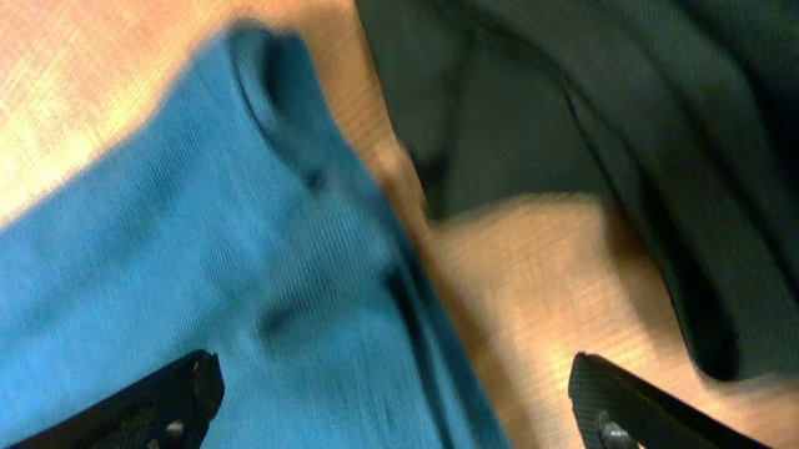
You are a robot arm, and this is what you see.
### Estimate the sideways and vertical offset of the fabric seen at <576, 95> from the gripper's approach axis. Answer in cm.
right: 4.4, up: 5.9

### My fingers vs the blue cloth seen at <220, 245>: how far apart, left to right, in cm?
left: 6.6

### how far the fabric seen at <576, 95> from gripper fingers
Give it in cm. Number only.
8.0

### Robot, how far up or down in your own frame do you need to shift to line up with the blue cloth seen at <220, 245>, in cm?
up: 0.1

